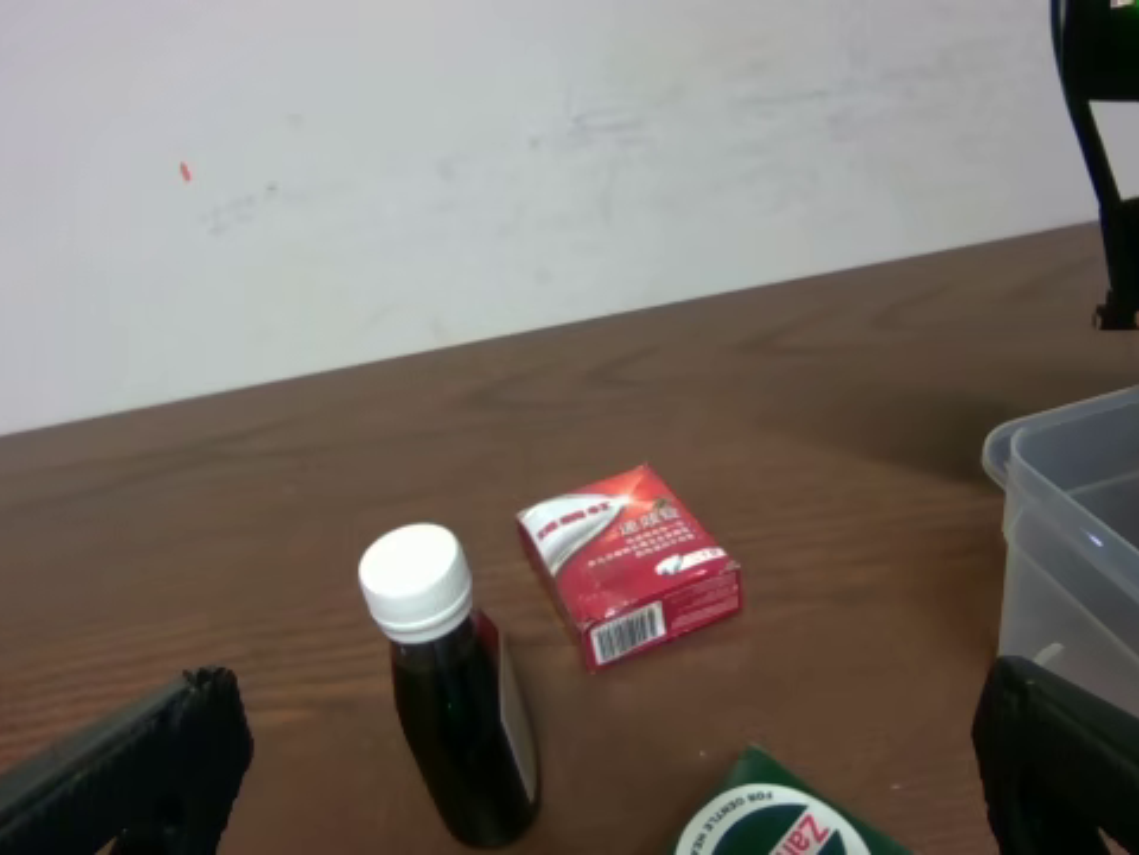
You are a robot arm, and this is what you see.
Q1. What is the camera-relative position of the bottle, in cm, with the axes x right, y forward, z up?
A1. (-3.9, 23.1, -8.5)

